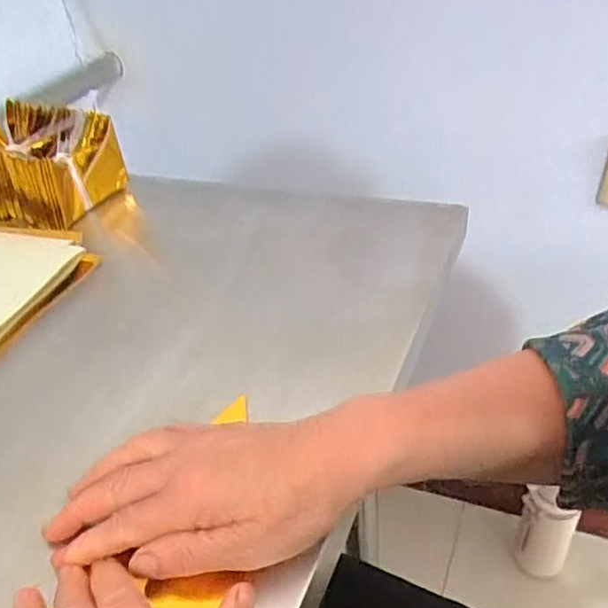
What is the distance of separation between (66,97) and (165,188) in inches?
14.60

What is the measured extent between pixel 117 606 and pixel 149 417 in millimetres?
153

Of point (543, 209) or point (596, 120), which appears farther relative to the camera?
point (543, 209)

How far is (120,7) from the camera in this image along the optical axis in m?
0.865

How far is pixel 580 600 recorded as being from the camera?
102.8 cm

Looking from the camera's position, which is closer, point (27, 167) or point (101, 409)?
point (101, 409)

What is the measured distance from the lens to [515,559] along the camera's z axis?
1052mm

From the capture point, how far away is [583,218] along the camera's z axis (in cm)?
79.3

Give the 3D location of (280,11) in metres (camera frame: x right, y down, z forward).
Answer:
(-0.025, -0.300, 0.677)

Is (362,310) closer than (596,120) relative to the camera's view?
Yes

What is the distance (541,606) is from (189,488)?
960 mm

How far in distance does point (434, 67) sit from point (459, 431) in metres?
0.498

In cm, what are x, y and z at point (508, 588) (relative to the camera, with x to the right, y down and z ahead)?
(35.0, 48.9, 104.3)

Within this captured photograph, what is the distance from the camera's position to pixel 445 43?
0.636m

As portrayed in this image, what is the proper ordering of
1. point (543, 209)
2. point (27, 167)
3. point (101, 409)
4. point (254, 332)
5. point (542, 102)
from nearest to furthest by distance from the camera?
point (101, 409) < point (254, 332) < point (27, 167) < point (542, 102) < point (543, 209)

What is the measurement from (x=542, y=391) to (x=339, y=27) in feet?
1.599

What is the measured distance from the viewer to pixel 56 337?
0.480m

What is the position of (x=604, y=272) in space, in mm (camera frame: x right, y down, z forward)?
(373, -37, 799)

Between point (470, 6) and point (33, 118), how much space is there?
0.427 metres

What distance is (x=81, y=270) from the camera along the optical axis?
54.6cm

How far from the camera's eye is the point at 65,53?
88.6 cm

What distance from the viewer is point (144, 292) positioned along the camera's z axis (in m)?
0.518

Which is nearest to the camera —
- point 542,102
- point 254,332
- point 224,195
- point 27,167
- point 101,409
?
point 101,409
